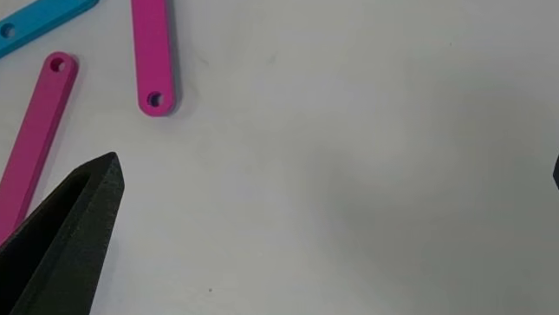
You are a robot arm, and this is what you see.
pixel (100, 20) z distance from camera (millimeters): 349
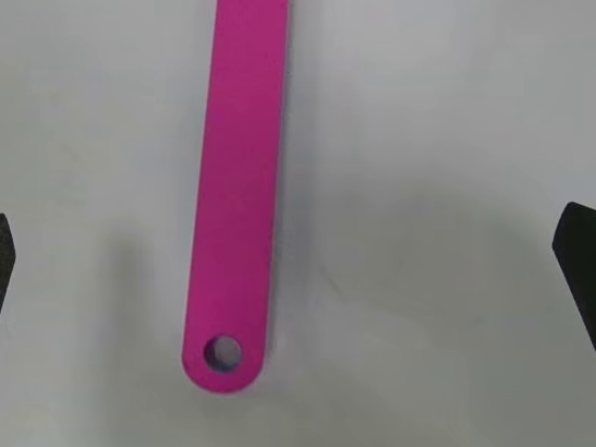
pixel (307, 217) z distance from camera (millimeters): 195
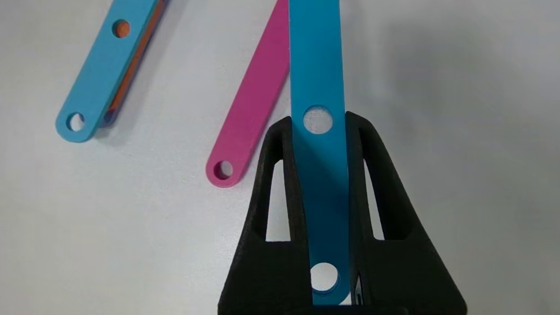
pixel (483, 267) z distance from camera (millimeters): 165
